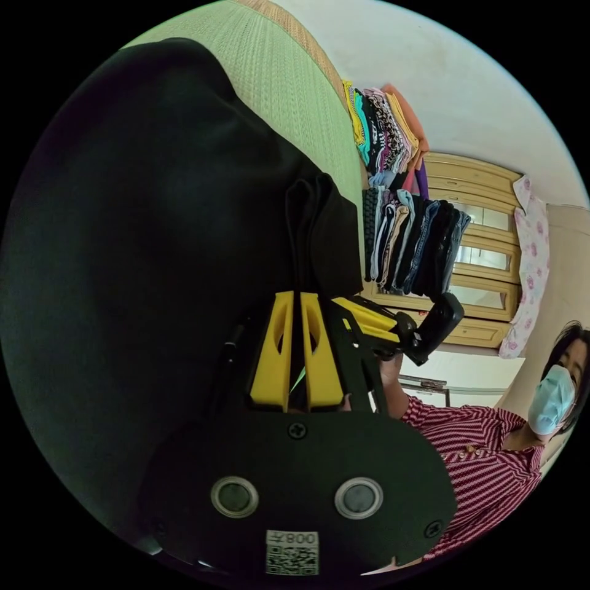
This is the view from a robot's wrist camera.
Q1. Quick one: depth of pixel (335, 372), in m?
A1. 0.072 m

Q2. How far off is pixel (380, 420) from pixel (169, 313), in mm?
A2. 110 mm

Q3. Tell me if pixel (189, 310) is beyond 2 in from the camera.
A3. yes

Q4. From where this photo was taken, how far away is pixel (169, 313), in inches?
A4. 3.1 in

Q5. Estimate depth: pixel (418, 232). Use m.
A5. 0.505 m

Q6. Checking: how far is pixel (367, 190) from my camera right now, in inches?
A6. 22.0 in

